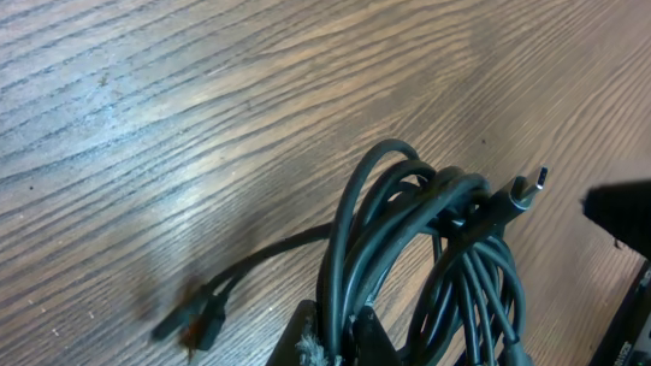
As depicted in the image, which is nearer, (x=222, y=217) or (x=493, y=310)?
(x=493, y=310)

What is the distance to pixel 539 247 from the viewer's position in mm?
325

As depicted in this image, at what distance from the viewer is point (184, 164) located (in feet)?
0.619

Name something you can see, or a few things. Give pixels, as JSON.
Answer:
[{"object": "cables", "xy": [439, 245]}]

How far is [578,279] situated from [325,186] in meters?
0.283

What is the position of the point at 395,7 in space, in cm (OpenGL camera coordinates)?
(4.7, 11.8, -26.1)

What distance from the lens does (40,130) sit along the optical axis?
0.162m

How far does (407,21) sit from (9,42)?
0.217m

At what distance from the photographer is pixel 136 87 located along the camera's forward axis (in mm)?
181

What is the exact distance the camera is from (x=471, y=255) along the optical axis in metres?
0.123

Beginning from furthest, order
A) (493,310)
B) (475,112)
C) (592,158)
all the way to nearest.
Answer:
(592,158) > (475,112) > (493,310)

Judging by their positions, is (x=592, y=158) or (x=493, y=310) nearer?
(x=493, y=310)

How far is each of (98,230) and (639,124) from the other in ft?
1.797

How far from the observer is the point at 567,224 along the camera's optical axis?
0.350 m

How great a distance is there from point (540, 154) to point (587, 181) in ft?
0.268

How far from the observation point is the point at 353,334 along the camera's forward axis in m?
0.082

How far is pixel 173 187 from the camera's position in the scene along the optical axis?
18.6cm

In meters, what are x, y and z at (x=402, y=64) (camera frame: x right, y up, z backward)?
(0.052, 0.080, -0.261)
